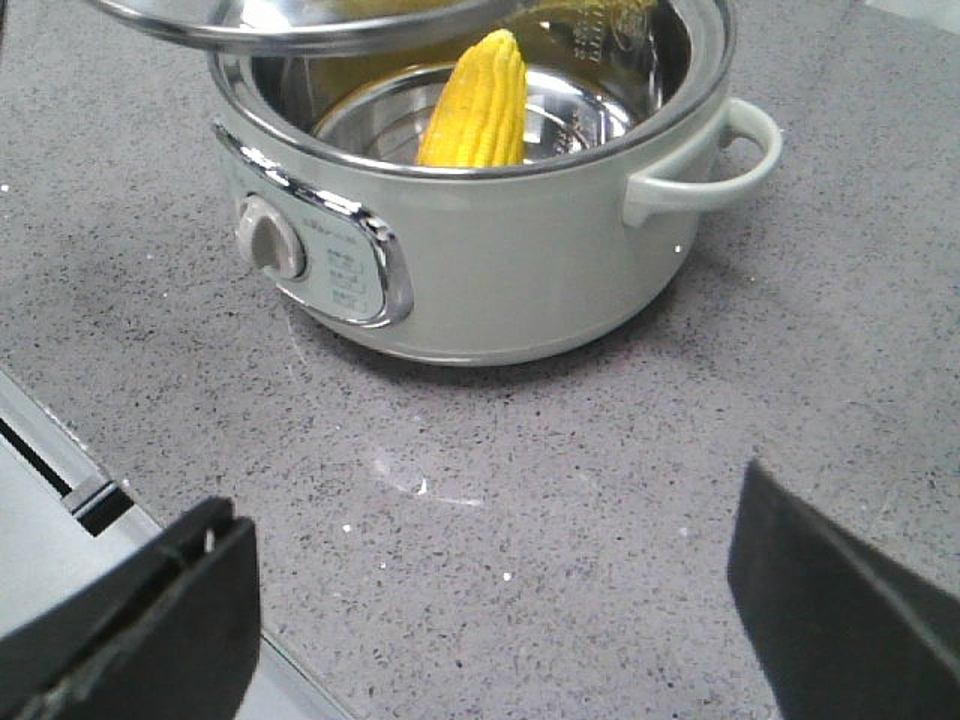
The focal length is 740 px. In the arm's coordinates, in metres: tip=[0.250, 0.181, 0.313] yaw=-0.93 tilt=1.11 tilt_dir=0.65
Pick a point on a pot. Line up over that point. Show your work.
Pot: pixel (444, 266)
Going straight down, the gripper lands: below the image
Gap right in the image: about -0.019 m
Gap up in the image: about 0.170 m
Image right, in the arm's axes = (cos(yaw), sin(yaw)) = (cos(-0.93), sin(-0.93)) = (0.598, -0.802)
Image up, in the arm's axes = (-sin(yaw), cos(yaw)) = (0.802, 0.598)
Move = gap right * image right + gap up * image up = -0.019 * (0.598, -0.802) + 0.170 * (0.802, 0.598) = (0.125, 0.117) m
New position = tip + move = (0.250, 0.181) + (0.125, 0.117) = (0.375, 0.298) m
Length of the move = sqrt(0.125^2 + 0.117^2) = 0.171 m
Lined up before the move (within 0.02 m)? 0.171 >= 0.02, so no
